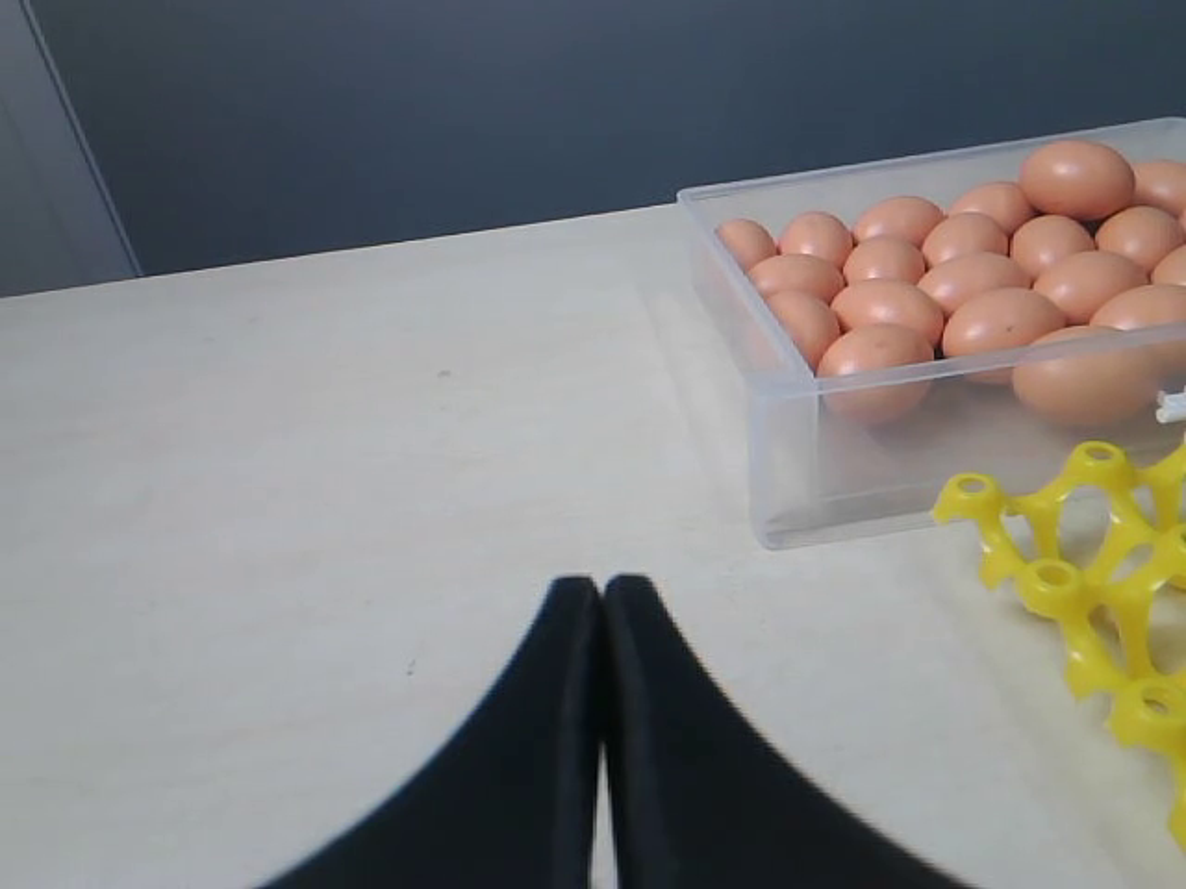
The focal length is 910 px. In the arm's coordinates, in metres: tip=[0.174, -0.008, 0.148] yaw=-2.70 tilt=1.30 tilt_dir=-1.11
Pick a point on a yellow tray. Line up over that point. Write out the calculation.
Yellow tray: at (1083, 575)
Going straight down, the gripper lands: below the picture
Offset right in the picture ≈ 0.148 m
Offset up in the picture ≈ 0.126 m
Picture right, in the arm's axes = (cos(yaw), sin(yaw)) = (cos(-2.70), sin(-2.70)) = (-0.904, -0.427)
Picture up, in the arm's axes = (-sin(yaw), cos(yaw)) = (0.427, -0.904)
Move = offset right × picture right + offset up × picture up = 0.148 × (-0.904, -0.427) + 0.126 × (0.427, -0.904) = (-0.080, -0.177) m
New position = tip + move = (0.174, -0.008) + (-0.080, -0.177) = (0.094, -0.185) m
Length of the move = √((-0.080)² + (-0.177)²) = 0.194 m
Lined up to begin with (within 0.02 m)? 0.194 ≥ 0.02, so no
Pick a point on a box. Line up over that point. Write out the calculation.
Box: at (814, 463)
Going straight down, the gripper lands: below the picture
Offset right in the picture ≈ 0.076 m
Offset up in the picture ≈ 0.189 m
Picture right, in the arm's axes = (cos(yaw), sin(yaw)) = (cos(-2.70), sin(-2.70)) = (-0.904, -0.427)
Picture up, in the arm's axes = (-sin(yaw), cos(yaw)) = (0.427, -0.904)
Move = offset right × picture right + offset up × picture up = 0.076 × (-0.904, -0.427) + 0.189 × (0.427, -0.904) = (0.012, -0.203) m
New position = tip + move = (0.174, -0.008) + (0.012, -0.203) = (0.186, -0.211) m
Length of the move = √(0.012² + (-0.203)²) = 0.203 m
Lined up to begin with (within 0.02 m)? 0.203 ≥ 0.02, so no
